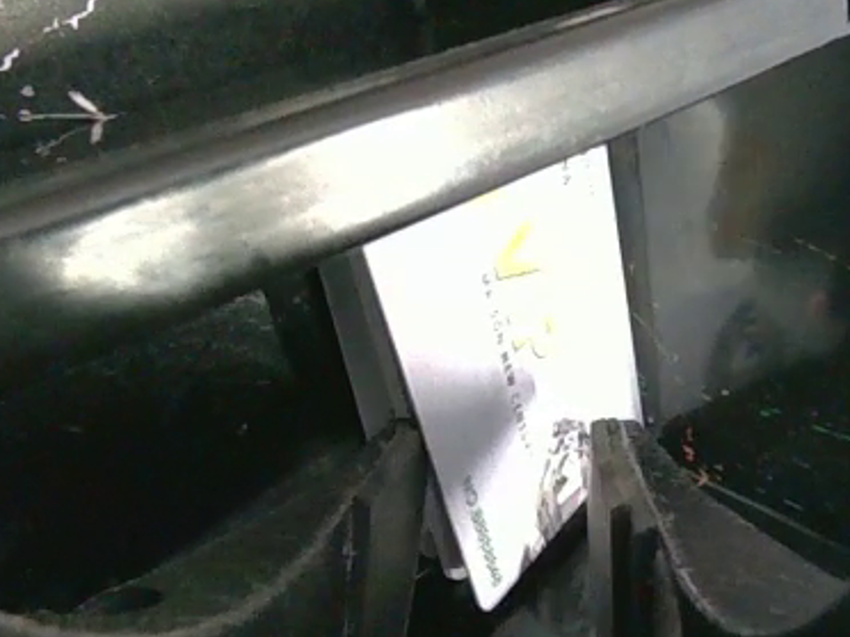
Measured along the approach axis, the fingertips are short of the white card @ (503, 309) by 0.8 in.
